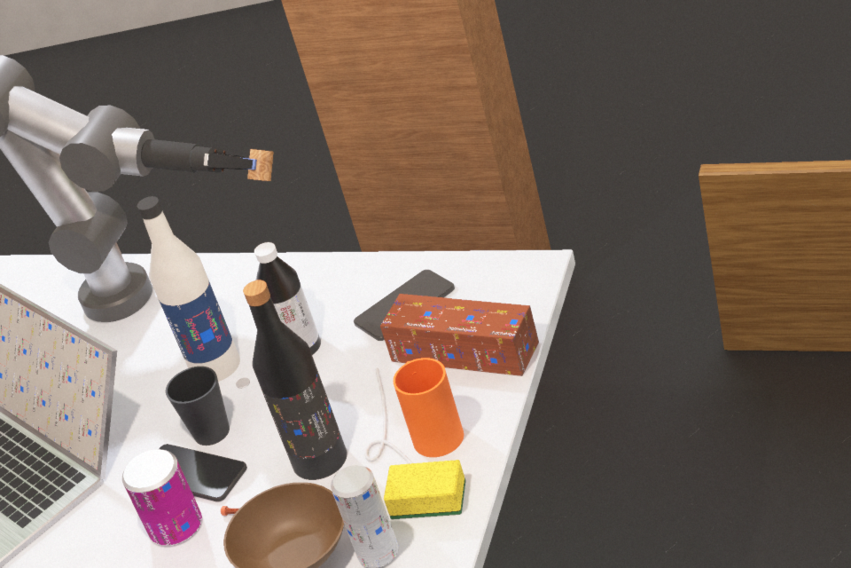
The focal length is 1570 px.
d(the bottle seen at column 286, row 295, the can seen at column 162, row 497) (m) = 0.4
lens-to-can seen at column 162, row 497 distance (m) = 2.0
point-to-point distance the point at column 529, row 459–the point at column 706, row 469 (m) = 0.4
